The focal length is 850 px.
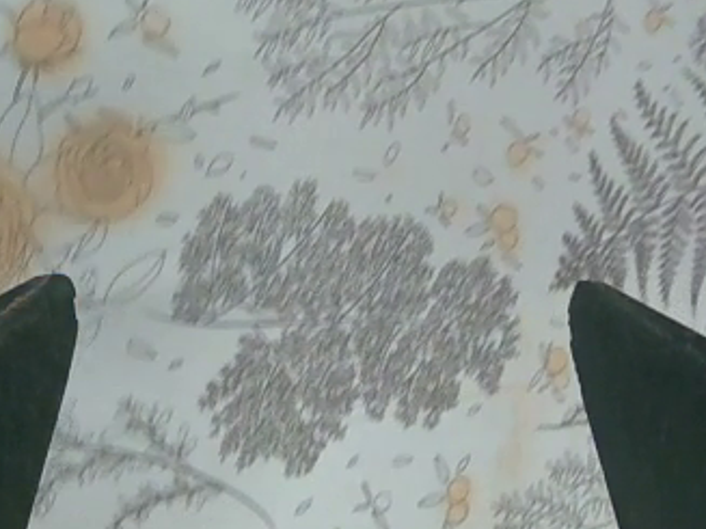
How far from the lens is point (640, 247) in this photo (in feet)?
1.11

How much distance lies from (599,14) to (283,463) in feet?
0.66

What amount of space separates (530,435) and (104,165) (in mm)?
183

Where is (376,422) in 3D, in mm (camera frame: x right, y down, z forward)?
(8, 51, 282)

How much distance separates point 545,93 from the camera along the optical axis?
306 mm

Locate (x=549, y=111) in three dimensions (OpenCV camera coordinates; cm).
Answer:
(7.2, -5.6, 30.8)

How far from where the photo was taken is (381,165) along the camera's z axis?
273 millimetres

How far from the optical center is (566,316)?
32.2cm

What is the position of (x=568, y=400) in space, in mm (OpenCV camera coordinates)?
(81, 51, 327)

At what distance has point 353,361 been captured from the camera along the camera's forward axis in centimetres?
27.5

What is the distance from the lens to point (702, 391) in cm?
10.0

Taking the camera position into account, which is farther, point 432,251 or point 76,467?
point 432,251

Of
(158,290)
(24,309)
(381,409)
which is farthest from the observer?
(381,409)

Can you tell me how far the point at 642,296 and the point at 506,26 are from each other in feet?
0.41

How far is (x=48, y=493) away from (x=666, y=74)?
272 mm

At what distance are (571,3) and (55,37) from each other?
18.8cm

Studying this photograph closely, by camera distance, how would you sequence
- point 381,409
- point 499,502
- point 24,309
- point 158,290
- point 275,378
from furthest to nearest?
point 499,502 → point 381,409 → point 275,378 → point 158,290 → point 24,309

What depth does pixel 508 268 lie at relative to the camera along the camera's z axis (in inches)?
12.00

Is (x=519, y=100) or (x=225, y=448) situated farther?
(x=519, y=100)

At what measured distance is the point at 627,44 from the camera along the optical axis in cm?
32.5

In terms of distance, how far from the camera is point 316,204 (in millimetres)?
262

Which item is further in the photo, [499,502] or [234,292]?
[499,502]

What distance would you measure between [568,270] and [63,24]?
0.20 metres
